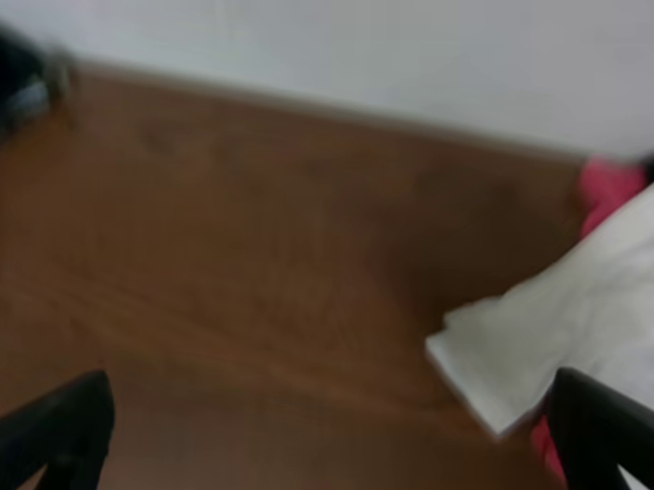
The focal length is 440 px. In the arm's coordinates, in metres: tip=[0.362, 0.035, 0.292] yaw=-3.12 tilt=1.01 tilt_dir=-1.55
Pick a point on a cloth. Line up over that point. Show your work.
Cloth: pixel (642, 311)
Going straight down, the gripper lands: below the picture
Error right in the picture ≈ 0.281 m
Error up in the picture ≈ 0.147 m
Picture right, in the arm's axes = (cos(yaw), sin(yaw)) = (cos(-3.12), sin(-3.12)) = (-1.000, -0.022)
Picture up, in the arm's axes = (-sin(yaw), cos(yaw)) = (0.022, -1.000)
Move = error right × picture right + error up × picture up = 0.281 × (-1.000, -0.022) + 0.147 × (0.022, -1.000) = (-0.278, -0.153) m
Goal = tip + move = (0.362, 0.035) + (-0.278, -0.153) = (0.084, -0.118) m
Distance to move = √((-0.278)² + (-0.153)²) = 0.317 m
Lined up to begin with (within 0.02 m)? 0.317 ≥ 0.02, so no
